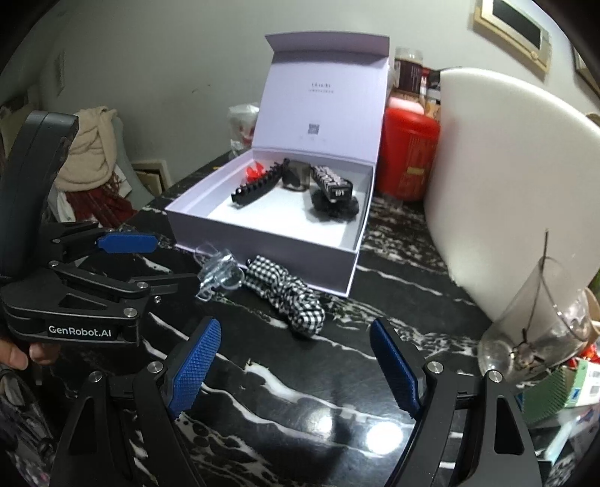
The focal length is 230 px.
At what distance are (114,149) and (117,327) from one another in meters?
0.95

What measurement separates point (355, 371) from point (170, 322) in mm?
179

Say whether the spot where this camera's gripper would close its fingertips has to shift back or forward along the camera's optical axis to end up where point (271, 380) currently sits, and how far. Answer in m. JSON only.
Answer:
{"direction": "forward", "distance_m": 0.036}

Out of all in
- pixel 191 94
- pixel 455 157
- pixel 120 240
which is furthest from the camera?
pixel 191 94

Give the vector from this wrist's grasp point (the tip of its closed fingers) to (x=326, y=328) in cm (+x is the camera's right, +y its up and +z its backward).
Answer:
(2.7, -2.9, -7.2)

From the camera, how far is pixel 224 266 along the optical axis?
0.23 metres

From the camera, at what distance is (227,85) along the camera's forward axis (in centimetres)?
53.3

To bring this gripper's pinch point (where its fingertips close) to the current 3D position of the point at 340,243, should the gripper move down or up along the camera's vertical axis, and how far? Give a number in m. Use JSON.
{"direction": "up", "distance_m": 0.052}

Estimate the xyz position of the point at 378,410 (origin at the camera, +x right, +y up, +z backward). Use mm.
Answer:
(65, -121, -143)

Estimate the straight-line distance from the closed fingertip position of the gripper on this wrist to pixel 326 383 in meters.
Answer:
0.08

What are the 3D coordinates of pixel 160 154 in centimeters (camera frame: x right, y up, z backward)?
(-58.4, 43.8, -80.5)

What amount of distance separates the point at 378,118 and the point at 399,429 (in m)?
0.41

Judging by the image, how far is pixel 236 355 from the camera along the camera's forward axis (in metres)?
0.18

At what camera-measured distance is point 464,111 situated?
7.21 inches

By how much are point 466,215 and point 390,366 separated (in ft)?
0.74

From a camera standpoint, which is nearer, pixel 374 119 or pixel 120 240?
pixel 120 240

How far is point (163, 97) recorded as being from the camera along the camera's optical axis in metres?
0.61

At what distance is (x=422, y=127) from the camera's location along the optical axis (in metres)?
0.27

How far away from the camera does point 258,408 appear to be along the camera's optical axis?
5.80 inches

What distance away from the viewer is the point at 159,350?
0.18m

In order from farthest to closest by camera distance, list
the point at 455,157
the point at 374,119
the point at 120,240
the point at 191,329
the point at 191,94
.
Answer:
the point at 191,94 > the point at 374,119 > the point at 455,157 > the point at 191,329 > the point at 120,240

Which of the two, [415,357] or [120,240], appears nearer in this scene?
[415,357]

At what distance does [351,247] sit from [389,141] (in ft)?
0.64

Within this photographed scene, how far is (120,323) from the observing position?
0.08 metres

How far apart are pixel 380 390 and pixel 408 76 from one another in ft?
1.63

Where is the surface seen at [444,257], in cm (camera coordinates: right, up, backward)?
(19.7, -0.2, -26.1)

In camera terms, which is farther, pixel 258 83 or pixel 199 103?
pixel 199 103
